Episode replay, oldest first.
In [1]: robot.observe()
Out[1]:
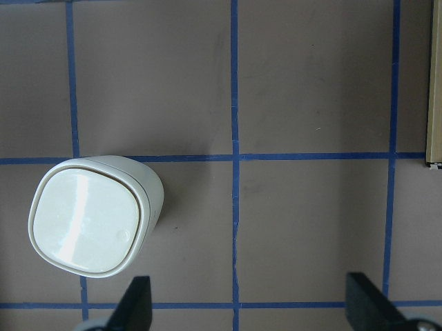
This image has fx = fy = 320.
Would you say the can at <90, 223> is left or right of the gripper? left
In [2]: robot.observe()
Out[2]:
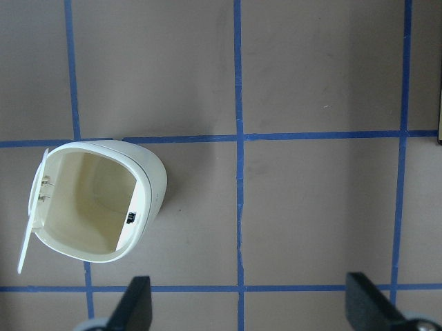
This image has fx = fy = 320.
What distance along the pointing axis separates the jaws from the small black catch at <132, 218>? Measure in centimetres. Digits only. 19.4
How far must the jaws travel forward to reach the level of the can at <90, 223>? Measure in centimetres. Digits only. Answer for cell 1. 19.9
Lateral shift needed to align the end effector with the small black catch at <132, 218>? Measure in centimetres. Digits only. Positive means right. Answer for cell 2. -11.3
